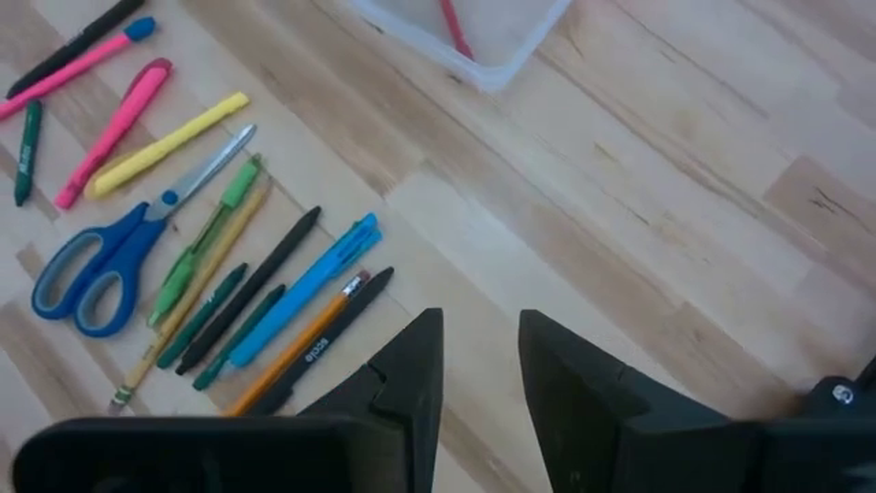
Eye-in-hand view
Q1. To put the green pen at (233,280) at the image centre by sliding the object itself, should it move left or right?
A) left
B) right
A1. B

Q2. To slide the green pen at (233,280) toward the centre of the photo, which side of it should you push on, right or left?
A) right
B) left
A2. B

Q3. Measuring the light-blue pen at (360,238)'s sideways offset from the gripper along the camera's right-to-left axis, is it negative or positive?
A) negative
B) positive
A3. B

